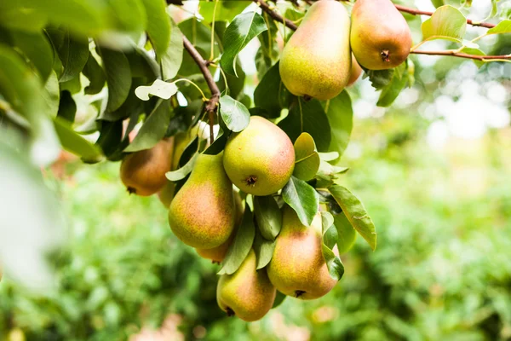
3D distance between the thin twig at (209, 82) and the pear at (203, 205)	13.2 cm
lens-to-leaf at (239, 244) distance	76.7 cm
sensor-to-thin twig at (209, 82) distance	78.7 cm
